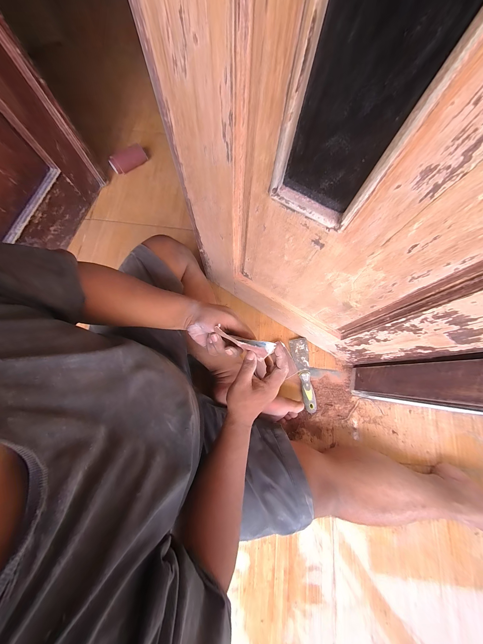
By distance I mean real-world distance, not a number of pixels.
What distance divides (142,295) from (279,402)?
15.73 inches

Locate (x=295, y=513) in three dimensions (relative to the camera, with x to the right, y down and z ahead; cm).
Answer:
(9.9, 35.4, 39.4)

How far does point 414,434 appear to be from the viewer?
58.2 cm

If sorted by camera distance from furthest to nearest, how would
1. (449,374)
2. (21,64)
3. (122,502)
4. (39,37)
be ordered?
(39,37) → (21,64) → (449,374) → (122,502)

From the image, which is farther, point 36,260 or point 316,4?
point 36,260

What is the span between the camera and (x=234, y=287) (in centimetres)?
58.0

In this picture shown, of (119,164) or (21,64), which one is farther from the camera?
(119,164)

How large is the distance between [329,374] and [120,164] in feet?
3.134

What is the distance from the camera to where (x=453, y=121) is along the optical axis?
0.137 metres

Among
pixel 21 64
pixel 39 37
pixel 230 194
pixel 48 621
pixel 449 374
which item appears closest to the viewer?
pixel 48 621

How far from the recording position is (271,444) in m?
0.462

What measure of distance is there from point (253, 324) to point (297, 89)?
19.88 inches

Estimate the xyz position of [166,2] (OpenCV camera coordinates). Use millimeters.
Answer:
(-57, -241, 161)

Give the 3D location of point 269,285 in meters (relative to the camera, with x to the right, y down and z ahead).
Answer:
(0.062, -0.081, 0.471)

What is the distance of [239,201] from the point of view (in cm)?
30.5

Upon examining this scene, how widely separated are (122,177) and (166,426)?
2.764ft

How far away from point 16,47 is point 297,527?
1079mm

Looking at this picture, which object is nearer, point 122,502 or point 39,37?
point 122,502

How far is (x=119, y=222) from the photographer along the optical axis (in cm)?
68.8

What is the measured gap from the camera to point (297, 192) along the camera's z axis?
0.827ft

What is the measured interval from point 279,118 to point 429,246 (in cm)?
18.7

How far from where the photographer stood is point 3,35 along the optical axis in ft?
1.317

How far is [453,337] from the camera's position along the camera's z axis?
11.39 inches
